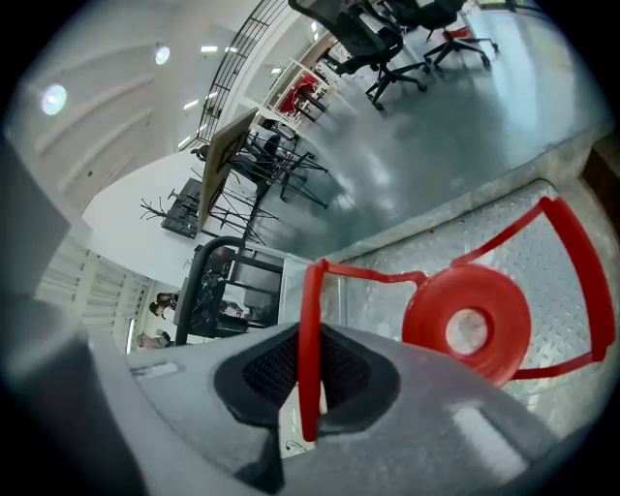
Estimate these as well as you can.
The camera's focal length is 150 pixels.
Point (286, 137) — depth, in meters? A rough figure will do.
Roughly 2.75 meters

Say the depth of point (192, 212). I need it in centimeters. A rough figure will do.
Roughly 227 centimeters

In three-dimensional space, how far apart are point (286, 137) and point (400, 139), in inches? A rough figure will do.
Roughly 121 inches

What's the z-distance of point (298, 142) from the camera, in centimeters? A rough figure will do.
Roughly 265 centimeters

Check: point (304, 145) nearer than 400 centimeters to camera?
Yes

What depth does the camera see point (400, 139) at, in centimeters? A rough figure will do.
Roughly 60 centimeters

